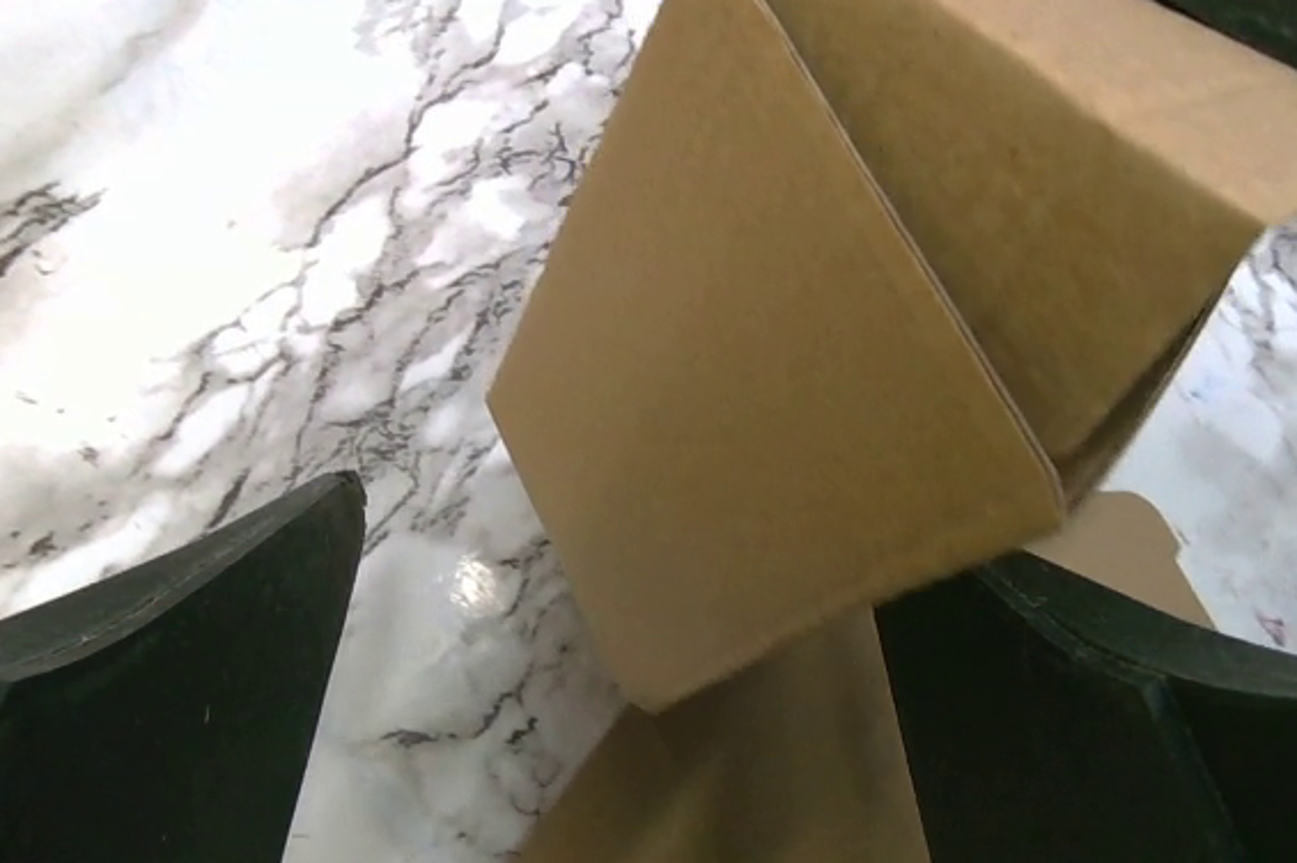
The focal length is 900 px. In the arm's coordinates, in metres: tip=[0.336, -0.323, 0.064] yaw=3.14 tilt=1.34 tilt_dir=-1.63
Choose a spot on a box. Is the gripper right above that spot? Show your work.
Box: pixel (825, 327)
Where the gripper would land: (608, 496)
Gap right in the picture: about 0.007 m
Gap up in the picture: about -0.008 m, after correcting for the viewing angle (in raw pixels, the point is above the landing spot)
Picture right, in the arm's axes = (cos(yaw), sin(yaw)) = (cos(3.14), sin(3.14)) = (-1.000, 0.002)
Picture up, in the arm's axes = (-sin(yaw), cos(yaw)) = (-0.002, -1.000)
Move = gap right * picture right + gap up * picture up = 0.007 * (-1.000, 0.002) + (-0.008) * (-0.002, -1.000) = (-0.007, 0.008) m
Target = tip + move = (0.336, -0.323) + (-0.007, 0.008) = (0.329, -0.315) m
Distance to move = sqrt((-0.007)^2 + 0.008^2) = 0.011 m
Lined up (within 0.02 m)? 0.011 < 0.02, so yes
